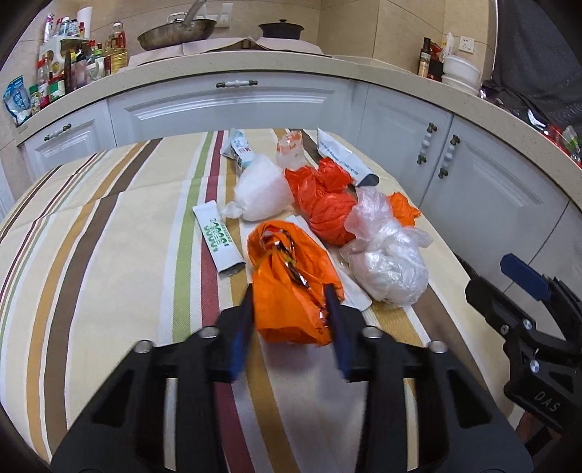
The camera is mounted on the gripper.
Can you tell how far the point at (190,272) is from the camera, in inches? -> About 5.8 in.
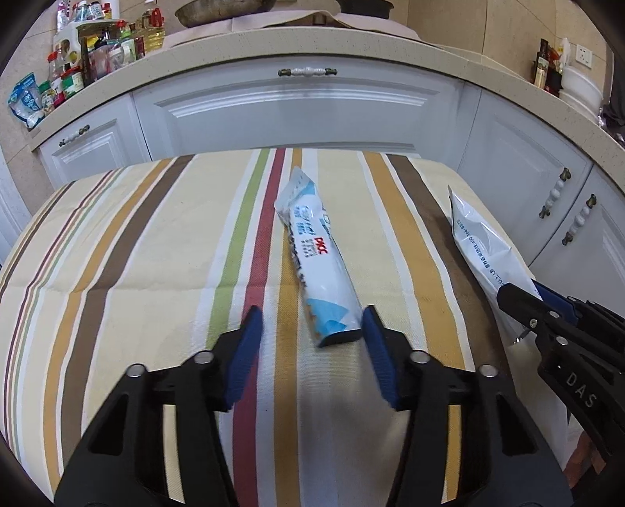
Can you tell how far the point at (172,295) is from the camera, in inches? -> About 5.5 in.
